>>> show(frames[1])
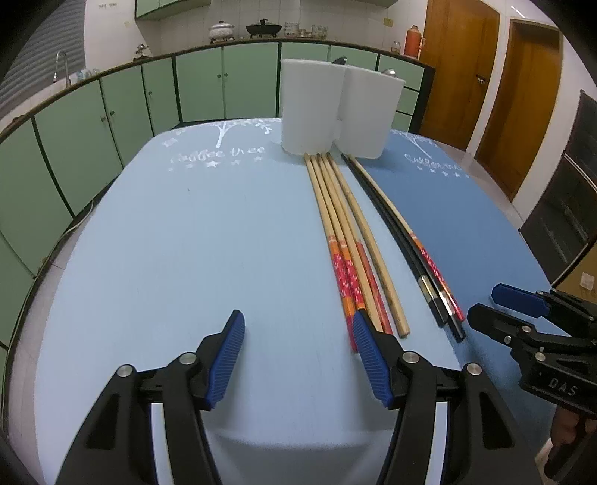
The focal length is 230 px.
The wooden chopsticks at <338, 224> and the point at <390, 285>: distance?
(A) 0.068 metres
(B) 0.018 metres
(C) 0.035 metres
A
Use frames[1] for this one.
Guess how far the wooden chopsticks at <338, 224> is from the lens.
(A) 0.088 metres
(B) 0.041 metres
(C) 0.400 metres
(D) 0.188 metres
D
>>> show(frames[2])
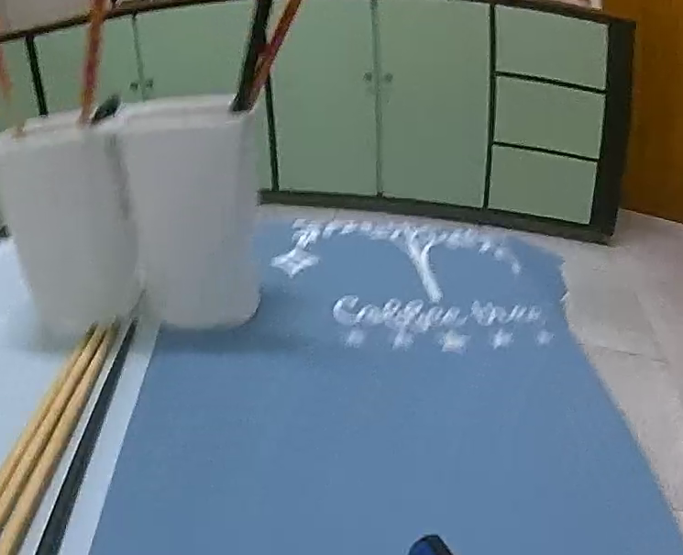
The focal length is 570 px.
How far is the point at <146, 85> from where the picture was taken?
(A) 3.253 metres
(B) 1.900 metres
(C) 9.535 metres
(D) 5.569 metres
B
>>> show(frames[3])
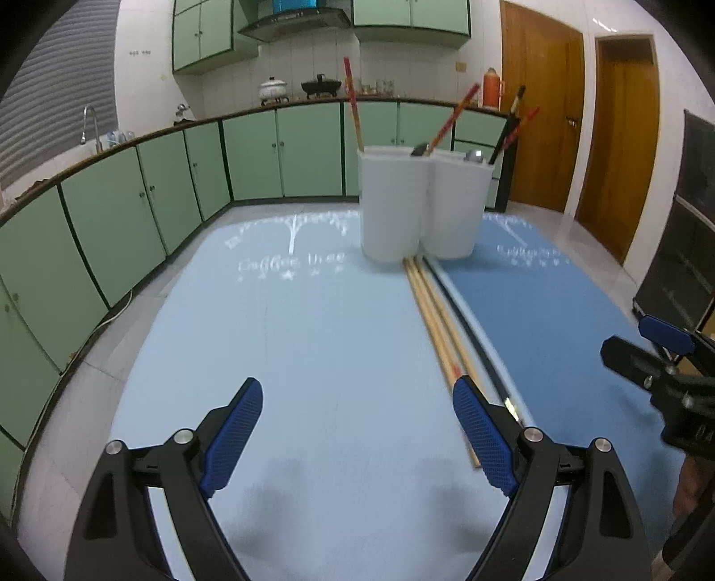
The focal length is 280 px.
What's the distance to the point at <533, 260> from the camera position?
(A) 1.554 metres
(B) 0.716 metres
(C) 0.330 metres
C
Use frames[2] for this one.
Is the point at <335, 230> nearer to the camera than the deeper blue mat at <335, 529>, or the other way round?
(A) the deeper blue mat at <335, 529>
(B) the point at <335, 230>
A
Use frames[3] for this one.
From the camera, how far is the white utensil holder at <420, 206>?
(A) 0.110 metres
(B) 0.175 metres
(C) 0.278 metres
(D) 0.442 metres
C
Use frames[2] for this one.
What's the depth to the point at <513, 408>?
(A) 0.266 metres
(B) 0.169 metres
A
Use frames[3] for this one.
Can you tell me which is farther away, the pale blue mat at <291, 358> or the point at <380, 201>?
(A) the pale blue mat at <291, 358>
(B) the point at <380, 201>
B
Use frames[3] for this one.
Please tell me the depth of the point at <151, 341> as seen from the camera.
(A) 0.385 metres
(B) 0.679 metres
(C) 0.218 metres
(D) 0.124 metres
C
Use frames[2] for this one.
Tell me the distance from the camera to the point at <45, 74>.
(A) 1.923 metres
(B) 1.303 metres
A
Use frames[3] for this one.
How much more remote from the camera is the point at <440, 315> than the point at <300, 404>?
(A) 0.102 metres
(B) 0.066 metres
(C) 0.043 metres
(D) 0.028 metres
B
